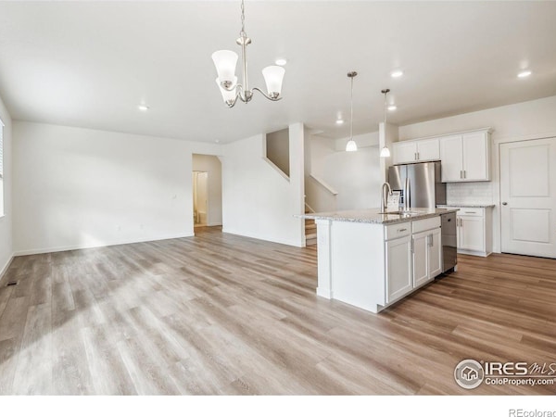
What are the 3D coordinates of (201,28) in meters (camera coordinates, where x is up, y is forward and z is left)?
(1.67, 2.48, 0.71)

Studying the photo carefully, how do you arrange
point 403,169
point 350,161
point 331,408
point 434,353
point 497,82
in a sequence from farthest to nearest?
point 350,161, point 403,169, point 497,82, point 434,353, point 331,408

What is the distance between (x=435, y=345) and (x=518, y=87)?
167 inches

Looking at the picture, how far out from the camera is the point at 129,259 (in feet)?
16.0

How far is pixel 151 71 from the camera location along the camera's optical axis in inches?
130

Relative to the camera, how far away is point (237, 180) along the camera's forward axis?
789 cm

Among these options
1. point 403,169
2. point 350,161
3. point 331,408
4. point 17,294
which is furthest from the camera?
point 350,161

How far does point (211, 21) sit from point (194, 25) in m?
0.18

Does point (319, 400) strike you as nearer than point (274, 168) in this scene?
Yes

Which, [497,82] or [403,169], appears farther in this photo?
[403,169]

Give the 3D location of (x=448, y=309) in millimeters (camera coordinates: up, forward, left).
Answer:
(-986, 2672, -1660)

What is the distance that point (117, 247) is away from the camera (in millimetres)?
6035

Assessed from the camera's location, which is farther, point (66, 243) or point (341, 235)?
point (66, 243)

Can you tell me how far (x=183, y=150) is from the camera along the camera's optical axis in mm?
7525

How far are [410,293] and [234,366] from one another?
216cm

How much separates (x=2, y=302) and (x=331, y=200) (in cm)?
670

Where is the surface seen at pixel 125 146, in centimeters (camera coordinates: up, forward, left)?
(151, 654, 375)

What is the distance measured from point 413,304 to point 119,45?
4.02 metres

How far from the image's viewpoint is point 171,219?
7382mm

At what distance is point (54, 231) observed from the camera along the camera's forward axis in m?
5.69

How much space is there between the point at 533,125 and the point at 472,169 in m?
1.10

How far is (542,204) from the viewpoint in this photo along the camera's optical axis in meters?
4.63

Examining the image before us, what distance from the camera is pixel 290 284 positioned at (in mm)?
3460
